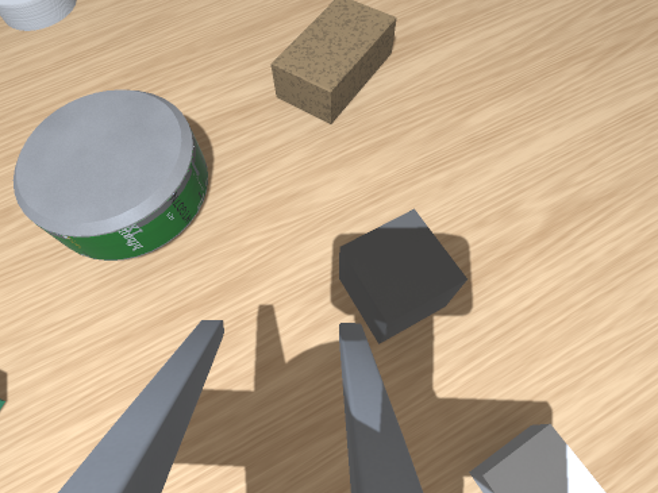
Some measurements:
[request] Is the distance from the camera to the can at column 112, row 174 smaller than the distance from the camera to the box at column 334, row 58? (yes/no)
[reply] yes
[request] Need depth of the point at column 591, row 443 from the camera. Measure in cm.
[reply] Depth: 16.7 cm.
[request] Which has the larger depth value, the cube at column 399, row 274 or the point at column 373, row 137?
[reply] The point at column 373, row 137 sits farther back.
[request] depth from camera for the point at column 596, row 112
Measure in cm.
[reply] Its depth is about 23.7 cm.
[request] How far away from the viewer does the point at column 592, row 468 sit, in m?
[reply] That's 0.164 m.
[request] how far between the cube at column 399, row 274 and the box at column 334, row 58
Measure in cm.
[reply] Looks like 13.1 cm.
